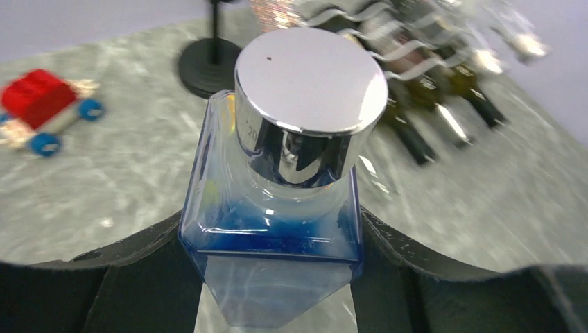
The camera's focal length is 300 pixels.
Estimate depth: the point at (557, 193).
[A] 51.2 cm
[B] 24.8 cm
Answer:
A
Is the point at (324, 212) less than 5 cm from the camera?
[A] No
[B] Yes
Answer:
A
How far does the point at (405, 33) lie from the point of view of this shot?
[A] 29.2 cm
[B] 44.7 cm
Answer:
B
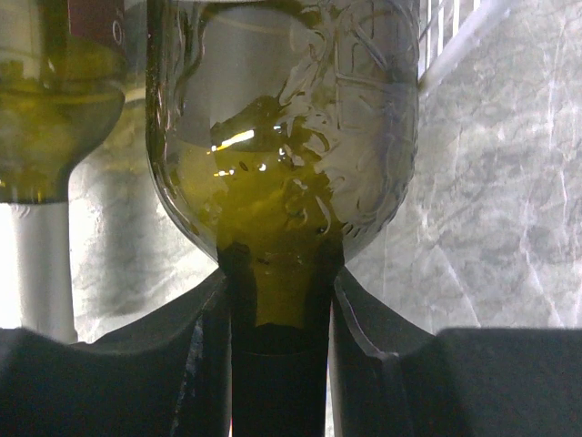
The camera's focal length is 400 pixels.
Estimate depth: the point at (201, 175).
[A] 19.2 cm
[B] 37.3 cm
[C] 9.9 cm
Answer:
C
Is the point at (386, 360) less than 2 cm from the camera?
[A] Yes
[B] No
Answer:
B
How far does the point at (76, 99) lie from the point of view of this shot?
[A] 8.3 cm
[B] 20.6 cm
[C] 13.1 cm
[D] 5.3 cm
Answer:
C
